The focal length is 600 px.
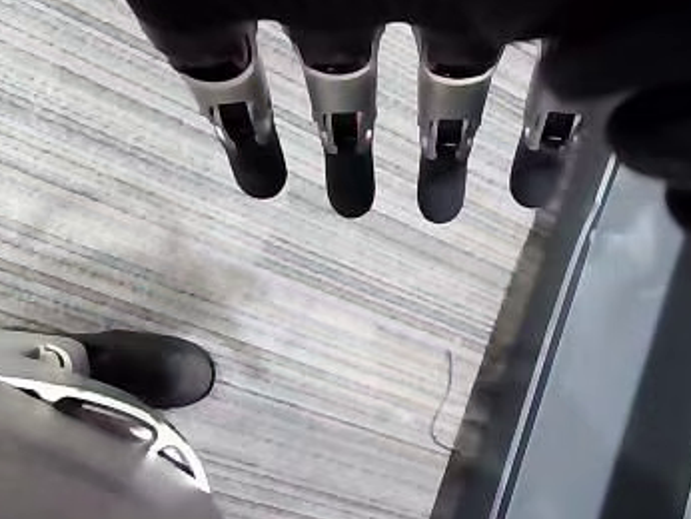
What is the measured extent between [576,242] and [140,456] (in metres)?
0.433

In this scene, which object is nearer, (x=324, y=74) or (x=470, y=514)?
(x=324, y=74)

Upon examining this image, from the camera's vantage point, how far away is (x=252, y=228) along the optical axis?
58.6cm

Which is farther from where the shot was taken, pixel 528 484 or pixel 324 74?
pixel 528 484

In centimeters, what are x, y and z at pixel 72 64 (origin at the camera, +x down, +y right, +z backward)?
(-15.7, -22.3, -57.2)

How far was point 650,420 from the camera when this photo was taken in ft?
1.702

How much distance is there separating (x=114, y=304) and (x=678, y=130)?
54.6 centimetres

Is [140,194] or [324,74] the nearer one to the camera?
[324,74]

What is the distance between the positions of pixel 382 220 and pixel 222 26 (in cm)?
51.7

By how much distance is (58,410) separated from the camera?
194mm

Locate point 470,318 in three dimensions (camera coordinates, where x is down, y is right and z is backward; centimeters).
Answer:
(6.1, 13.1, -62.3)

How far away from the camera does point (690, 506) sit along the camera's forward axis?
0.524m

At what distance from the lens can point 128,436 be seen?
8.02 inches

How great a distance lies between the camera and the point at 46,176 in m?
0.557

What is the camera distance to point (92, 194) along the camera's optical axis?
56.2 cm

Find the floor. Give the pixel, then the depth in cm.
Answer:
(2, 114), 55.7 cm

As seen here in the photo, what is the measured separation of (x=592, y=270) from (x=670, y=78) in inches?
19.30

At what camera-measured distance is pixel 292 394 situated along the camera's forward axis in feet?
1.898
